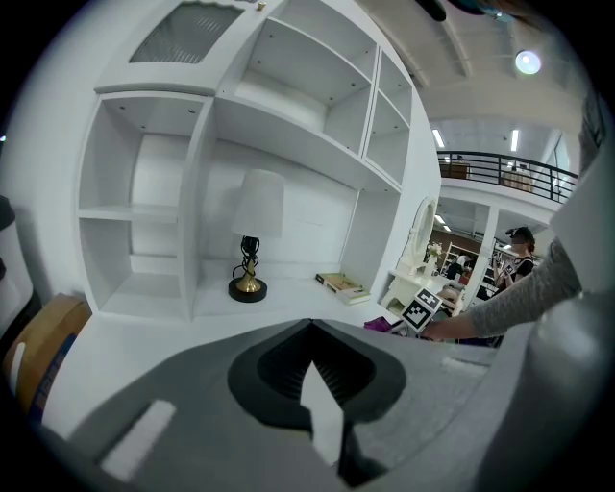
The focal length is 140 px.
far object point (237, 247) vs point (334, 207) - point (334, 207)
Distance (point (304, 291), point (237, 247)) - 32cm
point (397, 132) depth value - 51cm
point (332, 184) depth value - 65cm
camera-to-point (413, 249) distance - 132cm
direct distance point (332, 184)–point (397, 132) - 41cm
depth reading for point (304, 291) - 59cm
